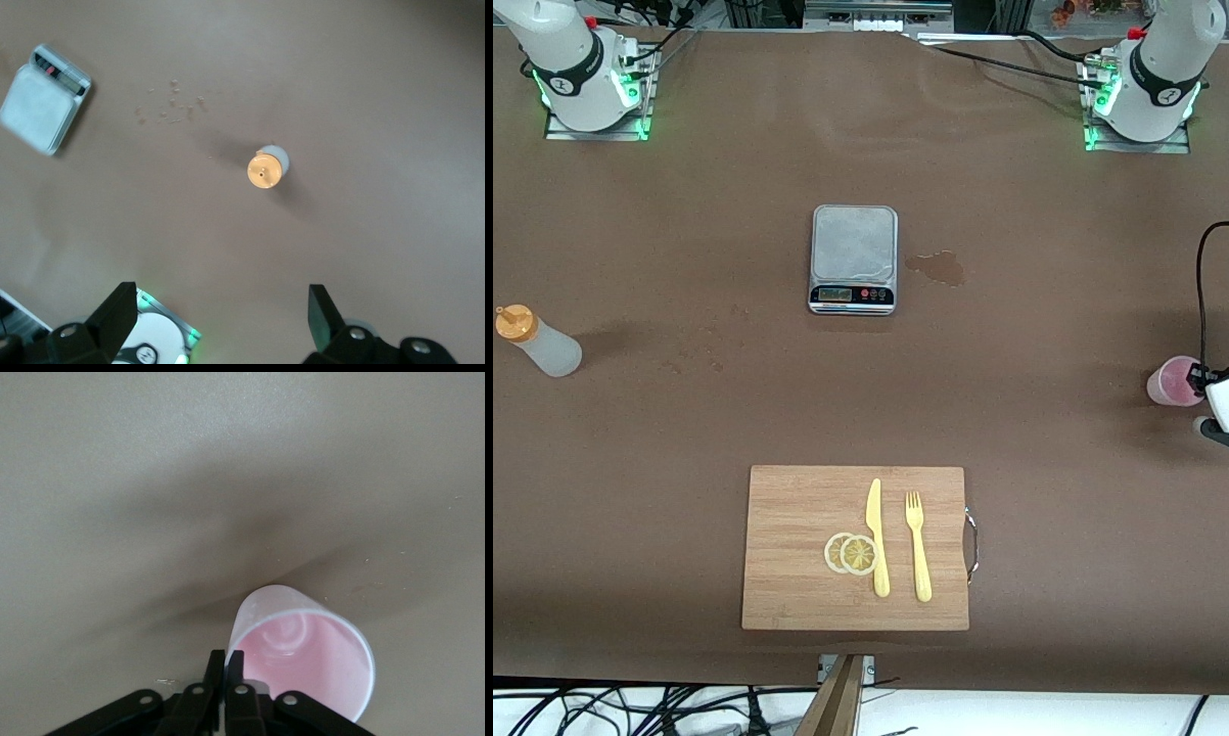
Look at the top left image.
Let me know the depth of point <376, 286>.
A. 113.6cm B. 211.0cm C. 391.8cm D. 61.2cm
D
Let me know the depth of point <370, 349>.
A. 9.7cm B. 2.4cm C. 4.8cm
A
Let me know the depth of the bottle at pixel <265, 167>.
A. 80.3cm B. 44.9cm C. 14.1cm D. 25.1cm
B
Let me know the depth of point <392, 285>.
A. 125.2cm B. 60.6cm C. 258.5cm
B
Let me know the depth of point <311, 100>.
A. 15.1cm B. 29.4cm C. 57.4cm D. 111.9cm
C
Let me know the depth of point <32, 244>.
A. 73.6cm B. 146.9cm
A
